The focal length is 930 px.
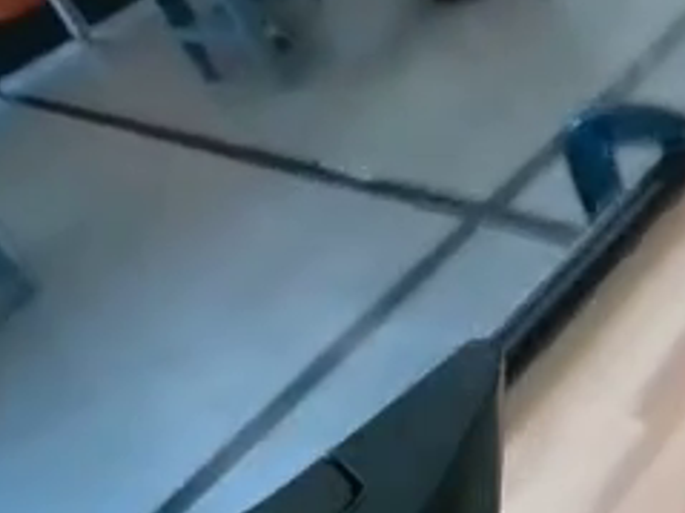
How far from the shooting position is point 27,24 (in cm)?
468.5

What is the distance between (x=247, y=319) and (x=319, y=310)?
21.0cm

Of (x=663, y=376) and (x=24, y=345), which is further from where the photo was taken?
(x=24, y=345)

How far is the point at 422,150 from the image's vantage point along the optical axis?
270.3 centimetres

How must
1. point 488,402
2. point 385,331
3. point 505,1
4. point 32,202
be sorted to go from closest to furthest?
point 488,402
point 385,331
point 505,1
point 32,202

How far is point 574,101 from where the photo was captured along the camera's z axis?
2.527 meters

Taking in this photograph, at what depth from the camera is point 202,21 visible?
155.04 inches

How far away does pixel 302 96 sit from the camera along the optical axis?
3.456 m

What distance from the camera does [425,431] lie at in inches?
3.22

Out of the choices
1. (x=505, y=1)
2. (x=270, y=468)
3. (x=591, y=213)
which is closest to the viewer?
(x=591, y=213)

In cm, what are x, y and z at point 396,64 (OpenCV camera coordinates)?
(20.2, -68.1, 332.2)

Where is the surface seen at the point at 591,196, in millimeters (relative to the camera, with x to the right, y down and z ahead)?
(163, -39, 592)

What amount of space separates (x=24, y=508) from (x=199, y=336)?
0.528m

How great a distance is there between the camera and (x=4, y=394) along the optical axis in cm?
263.9

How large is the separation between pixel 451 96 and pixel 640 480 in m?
2.606

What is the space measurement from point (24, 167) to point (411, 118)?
191.1 centimetres

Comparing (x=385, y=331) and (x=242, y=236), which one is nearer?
(x=385, y=331)

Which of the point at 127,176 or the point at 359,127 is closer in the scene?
the point at 359,127

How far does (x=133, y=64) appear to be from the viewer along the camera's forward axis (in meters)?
4.715

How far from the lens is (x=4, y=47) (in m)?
4.675

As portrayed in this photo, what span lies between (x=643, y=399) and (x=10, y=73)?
472.9 centimetres

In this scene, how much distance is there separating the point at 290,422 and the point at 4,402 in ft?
3.176

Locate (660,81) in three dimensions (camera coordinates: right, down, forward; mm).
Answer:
(860, -477, 2403)
